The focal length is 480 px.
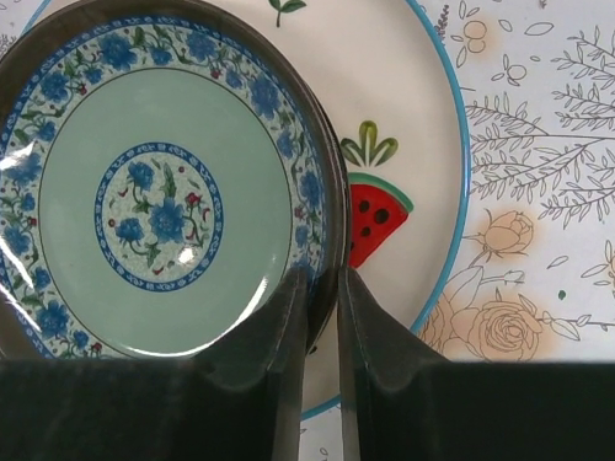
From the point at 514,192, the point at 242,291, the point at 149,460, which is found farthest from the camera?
the point at 514,192

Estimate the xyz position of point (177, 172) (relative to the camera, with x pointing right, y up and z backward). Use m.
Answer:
(-0.046, 0.020, -0.172)

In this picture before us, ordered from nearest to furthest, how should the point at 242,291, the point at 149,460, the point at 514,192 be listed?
1. the point at 149,460
2. the point at 242,291
3. the point at 514,192

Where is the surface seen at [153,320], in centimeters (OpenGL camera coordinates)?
(-5.6, -3.2, -17.8)

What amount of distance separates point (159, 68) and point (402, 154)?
0.303ft

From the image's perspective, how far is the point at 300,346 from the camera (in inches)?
3.43

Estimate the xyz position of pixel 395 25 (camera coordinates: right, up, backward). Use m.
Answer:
(0.032, 0.075, -0.173)

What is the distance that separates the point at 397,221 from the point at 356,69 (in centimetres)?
6.1

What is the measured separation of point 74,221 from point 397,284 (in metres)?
0.12

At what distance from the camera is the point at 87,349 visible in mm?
185

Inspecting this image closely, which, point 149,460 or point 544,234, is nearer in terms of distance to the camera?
point 149,460

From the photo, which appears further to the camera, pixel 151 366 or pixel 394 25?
pixel 394 25

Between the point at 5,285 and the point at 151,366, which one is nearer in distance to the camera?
the point at 151,366

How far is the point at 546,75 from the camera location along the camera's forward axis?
7.25 inches

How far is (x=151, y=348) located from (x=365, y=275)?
0.08m

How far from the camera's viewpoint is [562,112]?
7.20 inches

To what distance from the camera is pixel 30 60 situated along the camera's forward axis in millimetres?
174

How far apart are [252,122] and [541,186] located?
0.376 feet

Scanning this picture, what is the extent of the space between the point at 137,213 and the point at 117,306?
36mm

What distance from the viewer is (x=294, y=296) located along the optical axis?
11.4cm

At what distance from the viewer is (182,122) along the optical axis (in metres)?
0.17

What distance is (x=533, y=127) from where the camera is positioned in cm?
18.6

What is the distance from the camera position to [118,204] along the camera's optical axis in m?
0.18
